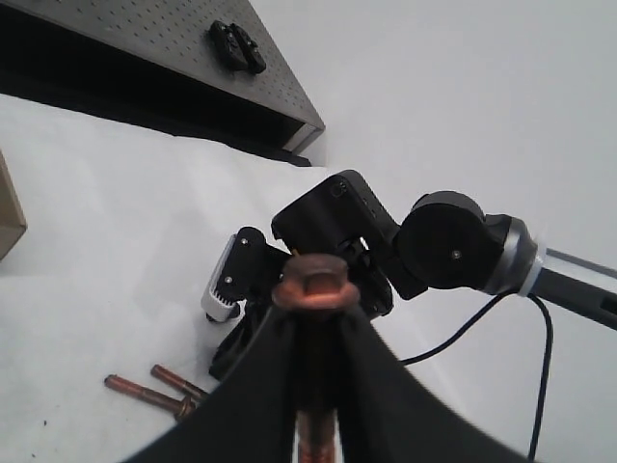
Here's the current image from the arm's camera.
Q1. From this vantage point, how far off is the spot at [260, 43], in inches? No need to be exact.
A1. 37 in

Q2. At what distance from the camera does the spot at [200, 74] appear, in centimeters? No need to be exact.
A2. 66 cm

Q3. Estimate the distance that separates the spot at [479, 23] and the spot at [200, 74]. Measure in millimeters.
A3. 452 mm

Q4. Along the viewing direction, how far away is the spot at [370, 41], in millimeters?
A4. 883 mm

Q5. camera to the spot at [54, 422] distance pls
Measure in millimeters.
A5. 314 mm

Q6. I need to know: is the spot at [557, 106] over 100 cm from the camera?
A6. nope

